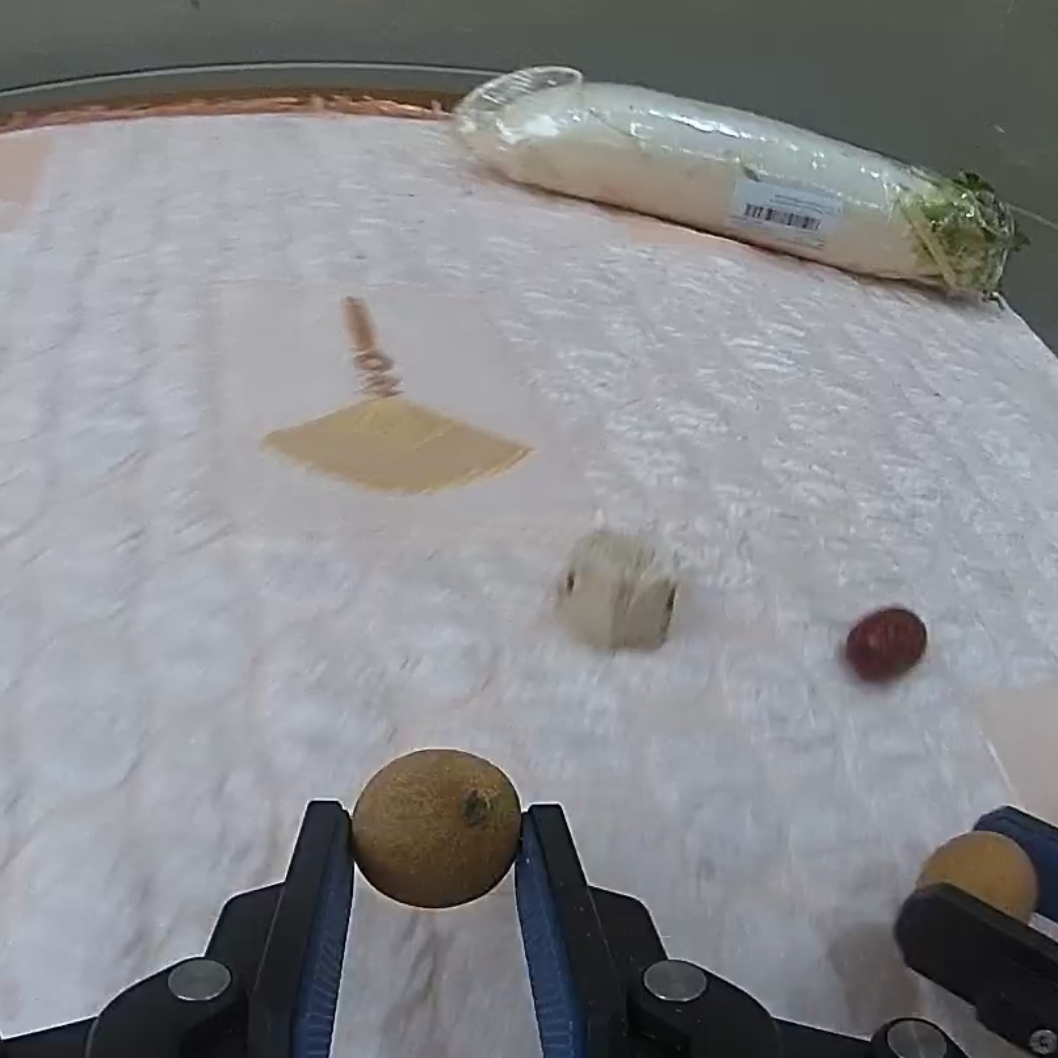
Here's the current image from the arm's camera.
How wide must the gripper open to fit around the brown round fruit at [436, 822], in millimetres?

Around 24 mm.

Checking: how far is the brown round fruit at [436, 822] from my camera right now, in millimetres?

Around 111 mm.

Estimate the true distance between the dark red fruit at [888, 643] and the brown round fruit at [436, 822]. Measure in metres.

Around 0.150 m.

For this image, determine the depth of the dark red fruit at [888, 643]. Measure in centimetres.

Around 19.4 cm.

